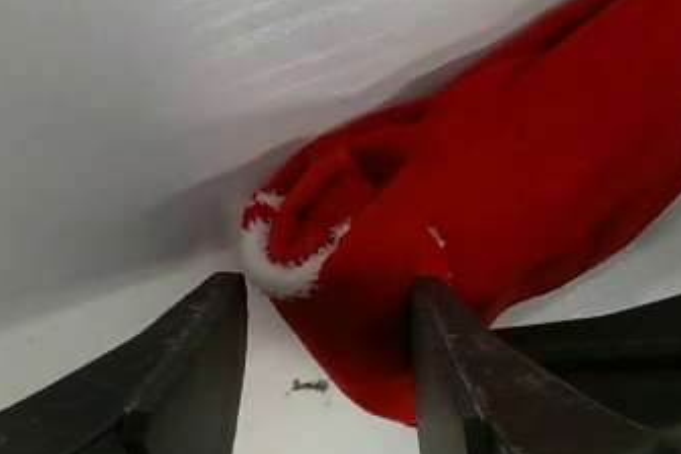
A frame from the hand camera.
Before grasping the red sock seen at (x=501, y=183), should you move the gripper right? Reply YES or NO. YES
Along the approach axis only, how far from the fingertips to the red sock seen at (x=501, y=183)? About 30 millimetres
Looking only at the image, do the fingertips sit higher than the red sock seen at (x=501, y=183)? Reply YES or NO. NO
